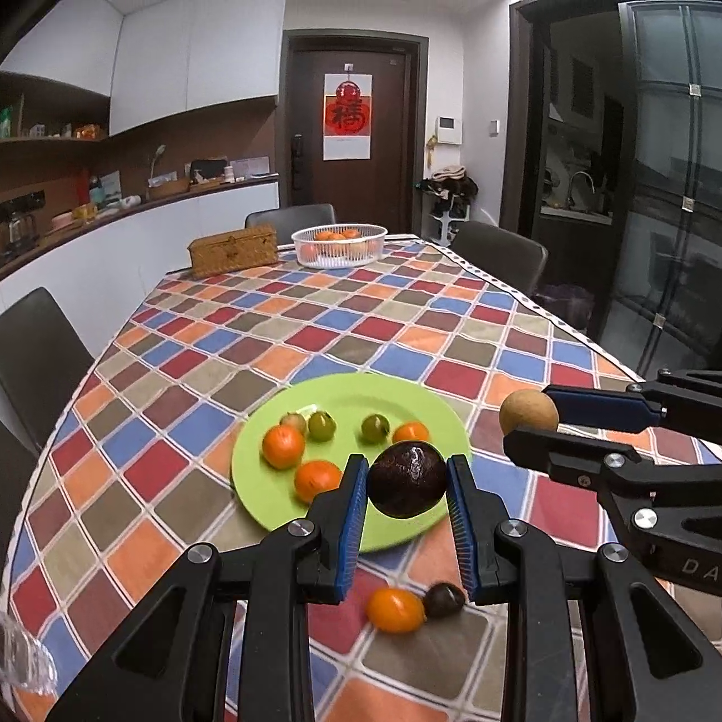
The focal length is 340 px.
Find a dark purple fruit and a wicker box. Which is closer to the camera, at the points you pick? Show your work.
Dark purple fruit: at (408, 479), depth ≈ 10.9 cm
Wicker box: at (233, 257), depth ≈ 80.2 cm
Compare the depths: 10.9 < 80.2
Closer: dark purple fruit
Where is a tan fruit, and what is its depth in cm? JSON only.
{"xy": [529, 411], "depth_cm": 13.5}
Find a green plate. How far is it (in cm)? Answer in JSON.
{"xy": [350, 395], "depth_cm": 37.3}
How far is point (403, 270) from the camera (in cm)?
80.4
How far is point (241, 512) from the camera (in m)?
0.25
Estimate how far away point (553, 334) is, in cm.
55.1
